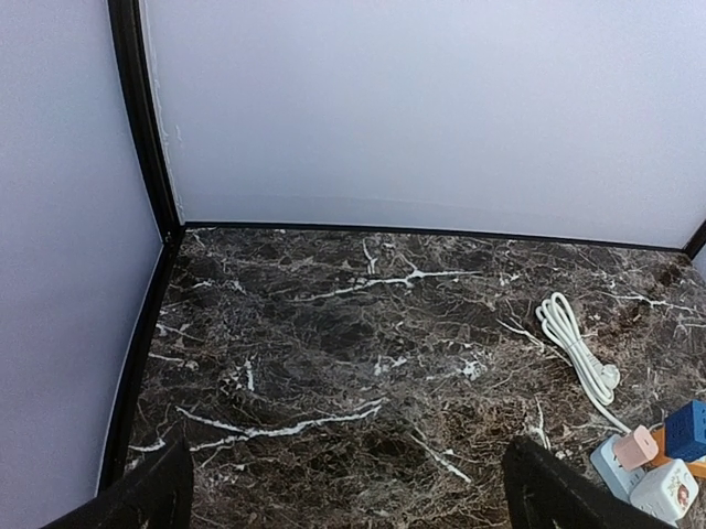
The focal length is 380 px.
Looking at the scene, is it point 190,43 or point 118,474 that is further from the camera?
point 190,43

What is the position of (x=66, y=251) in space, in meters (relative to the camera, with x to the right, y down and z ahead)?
(-0.284, -0.014, 0.317)

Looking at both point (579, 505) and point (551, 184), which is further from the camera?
point (551, 184)

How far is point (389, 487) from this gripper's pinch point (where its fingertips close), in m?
0.30

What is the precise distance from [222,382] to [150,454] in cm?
11.8

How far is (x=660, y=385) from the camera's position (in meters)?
0.43

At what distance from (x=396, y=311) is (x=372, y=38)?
353 mm

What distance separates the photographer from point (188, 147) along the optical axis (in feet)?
1.66

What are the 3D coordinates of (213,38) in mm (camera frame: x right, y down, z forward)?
(-162, -284, 394)

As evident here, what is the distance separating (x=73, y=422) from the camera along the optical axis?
30.1 cm

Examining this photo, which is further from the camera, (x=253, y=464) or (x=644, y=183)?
(x=644, y=183)

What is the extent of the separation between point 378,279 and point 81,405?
41.3 cm

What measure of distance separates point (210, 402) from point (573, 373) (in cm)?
46.7

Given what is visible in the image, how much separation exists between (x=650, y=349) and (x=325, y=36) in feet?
2.22

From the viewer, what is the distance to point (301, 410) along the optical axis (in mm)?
390

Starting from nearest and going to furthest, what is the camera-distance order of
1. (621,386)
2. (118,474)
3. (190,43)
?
(118,474) → (190,43) → (621,386)

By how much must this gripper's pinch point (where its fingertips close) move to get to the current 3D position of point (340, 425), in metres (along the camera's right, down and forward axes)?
(-0.006, 0.118, 0.289)

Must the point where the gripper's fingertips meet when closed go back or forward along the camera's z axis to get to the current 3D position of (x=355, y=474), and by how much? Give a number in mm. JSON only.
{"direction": "forward", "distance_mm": 253}

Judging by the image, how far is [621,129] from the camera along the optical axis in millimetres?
489

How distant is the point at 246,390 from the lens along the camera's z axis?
0.40 meters

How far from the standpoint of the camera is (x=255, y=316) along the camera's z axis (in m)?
0.47

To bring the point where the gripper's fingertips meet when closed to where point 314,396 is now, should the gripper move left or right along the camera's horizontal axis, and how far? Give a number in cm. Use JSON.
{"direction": "left", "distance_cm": 3.4}

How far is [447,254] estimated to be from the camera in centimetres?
57.7

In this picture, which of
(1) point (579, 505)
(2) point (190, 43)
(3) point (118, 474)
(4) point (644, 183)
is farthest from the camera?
(4) point (644, 183)

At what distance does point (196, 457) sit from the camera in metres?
0.34

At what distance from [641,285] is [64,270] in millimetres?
895

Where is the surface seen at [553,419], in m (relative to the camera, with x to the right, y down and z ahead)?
(0.260, 0.191, 0.395)
